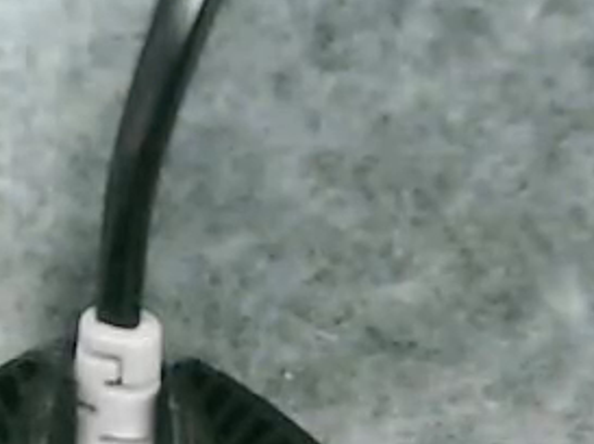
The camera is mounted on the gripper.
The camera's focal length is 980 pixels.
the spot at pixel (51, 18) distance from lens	101 millimeters
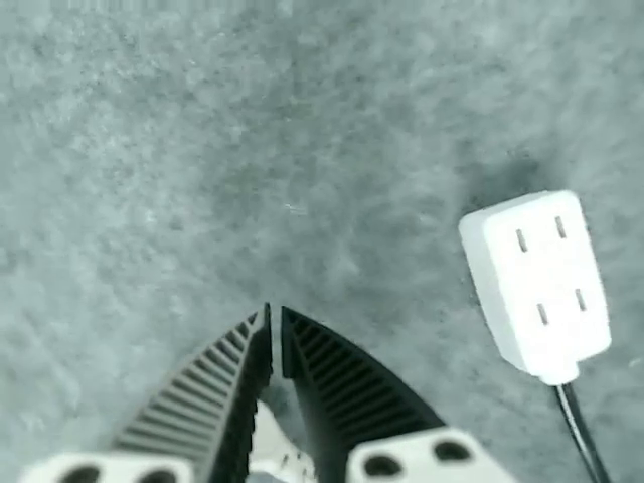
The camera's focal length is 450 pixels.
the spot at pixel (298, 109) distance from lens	144 millimeters
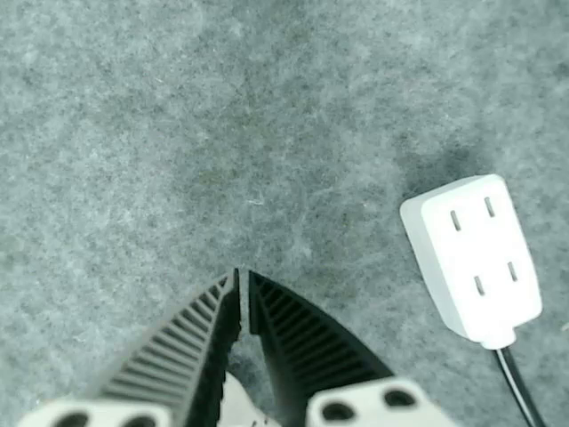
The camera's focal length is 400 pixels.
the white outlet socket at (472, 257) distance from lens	127 millimeters
